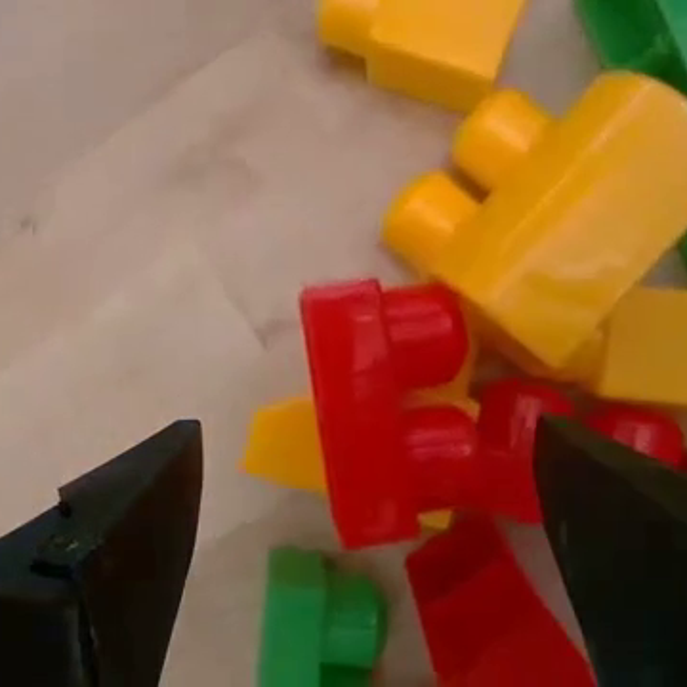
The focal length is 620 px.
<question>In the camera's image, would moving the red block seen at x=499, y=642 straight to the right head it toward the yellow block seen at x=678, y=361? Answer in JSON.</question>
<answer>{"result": "yes"}</answer>
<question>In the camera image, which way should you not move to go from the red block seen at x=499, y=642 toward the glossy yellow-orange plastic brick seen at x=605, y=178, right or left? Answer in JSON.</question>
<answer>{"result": "left"}</answer>
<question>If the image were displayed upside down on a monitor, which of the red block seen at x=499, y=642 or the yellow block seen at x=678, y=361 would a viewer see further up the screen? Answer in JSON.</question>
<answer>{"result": "the red block"}</answer>
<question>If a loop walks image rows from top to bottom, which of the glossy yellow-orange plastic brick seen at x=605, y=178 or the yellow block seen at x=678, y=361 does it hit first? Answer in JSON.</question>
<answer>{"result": "the glossy yellow-orange plastic brick"}</answer>
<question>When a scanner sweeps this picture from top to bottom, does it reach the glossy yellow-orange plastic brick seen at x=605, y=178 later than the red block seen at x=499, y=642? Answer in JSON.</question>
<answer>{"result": "no"}</answer>
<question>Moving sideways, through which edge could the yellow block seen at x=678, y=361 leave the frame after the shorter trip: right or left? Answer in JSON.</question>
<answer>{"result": "right"}</answer>
